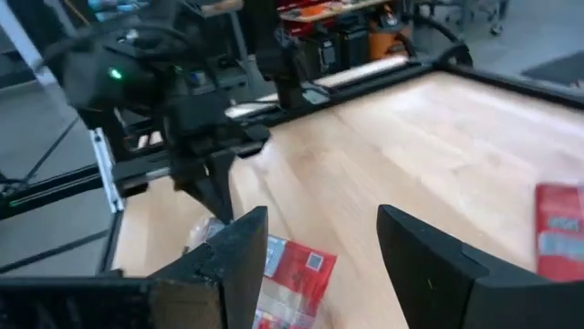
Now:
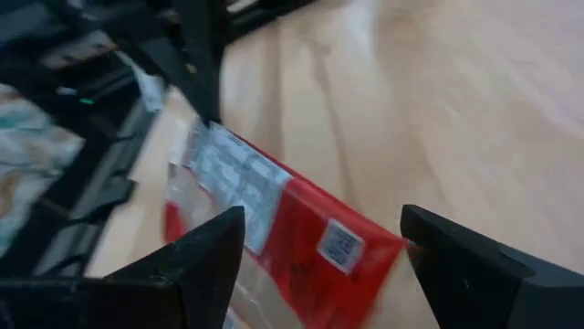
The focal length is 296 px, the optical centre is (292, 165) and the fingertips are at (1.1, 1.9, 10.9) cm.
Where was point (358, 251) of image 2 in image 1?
[321, 262]
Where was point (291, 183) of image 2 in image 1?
[289, 242]
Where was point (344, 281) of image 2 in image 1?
[317, 274]
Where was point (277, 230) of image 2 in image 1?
[282, 264]
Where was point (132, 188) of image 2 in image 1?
[122, 273]
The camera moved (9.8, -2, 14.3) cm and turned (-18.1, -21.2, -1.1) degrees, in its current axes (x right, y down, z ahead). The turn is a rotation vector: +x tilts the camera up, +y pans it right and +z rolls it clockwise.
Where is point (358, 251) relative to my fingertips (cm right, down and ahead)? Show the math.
In image 1: (321, 262)
Lens distortion: small
Without the rotation = (321, 262) rotated by (18.1, 21.2, 1.1) degrees = (436, 171)
Shift in y = 171 - 251 = -80 px
Pixels from centre = 171 - 165 = 6 px
Depth = (focal length * move down - pixels from centre * move ahead) / shift = (296 * (-2) - 6 * 14.3) / (-80) = (-592 - 85.8) / (-80) = -677.8 / (-80) = 8.5 cm
Right of the camera = (x - centre x) * depth / focal length = (358 - 292) * 8.5 / 296 = 1.9 cm
Down from the camera = (y - centre y) * depth / focal length = (251 - 165) * 8.5 / 296 = 2.5 cm
From the fingertips = (right, down, depth) - fingertips = (1.9, 2.5, 8.5) - (1.1, 1.9, 10.9) = (0.8, 0.6, -2.4) cm
Between the fingers? maybe
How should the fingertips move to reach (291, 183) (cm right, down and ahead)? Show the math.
In image 1: (289, 242)
Lens distortion: small
Without the rotation = (289, 242) rotated by (18.1, 21.2, 1.1) degrees = (402, 149)
Shift in x = 402 - 291 = 111 px
Pixels from centre = 402 - 292 = 110 px
Depth = (focal length * move right - pixels from centre * move ahead) / shift = (296 * 9.8 - 110 * 14.3) / 111 = (2900.8 - 1573) / 111 = 1327.8 / 111 = 12.0 cm
Right of the camera = (x - centre x) * depth / focal length = (291 - 292) * 12.0 / 296 = 0.0 cm
Down from the camera = (y - centre y) * depth / focal length = (183 - 165) * 12.0 / 296 = 0.7 cm
From the fingertips = (right, down, depth) - fingertips = (0.0, 0.7, 12.0) - (1.1, 1.9, 10.9) = (-1.1, -1.2, 1.1) cm
Between the fingers? maybe
